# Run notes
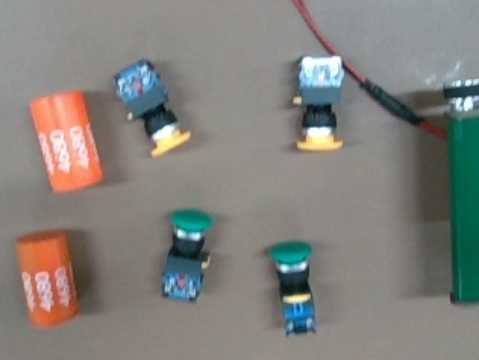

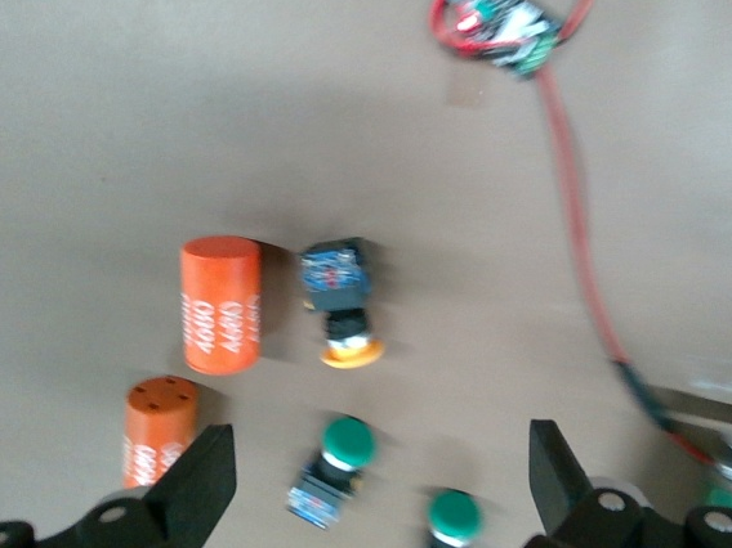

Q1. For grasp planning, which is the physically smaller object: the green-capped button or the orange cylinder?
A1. green-capped button

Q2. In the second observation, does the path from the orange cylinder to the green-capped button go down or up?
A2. down

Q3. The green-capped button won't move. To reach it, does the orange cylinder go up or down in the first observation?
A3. down

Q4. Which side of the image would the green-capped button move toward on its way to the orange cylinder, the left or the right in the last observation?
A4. left

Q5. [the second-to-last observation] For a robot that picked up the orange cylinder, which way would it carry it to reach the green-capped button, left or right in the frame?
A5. right

